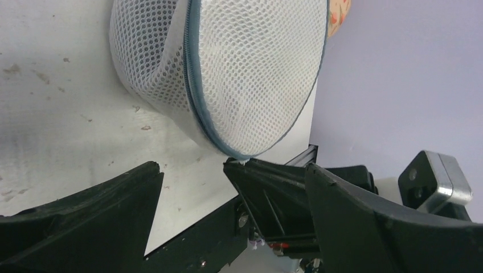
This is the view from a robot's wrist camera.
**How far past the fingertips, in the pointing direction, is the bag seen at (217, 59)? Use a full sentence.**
Counting only the direction the gripper points, the bag seen at (217, 59) is ahead of the jaw tips by 5.3 cm.

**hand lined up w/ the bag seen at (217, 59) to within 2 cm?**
No

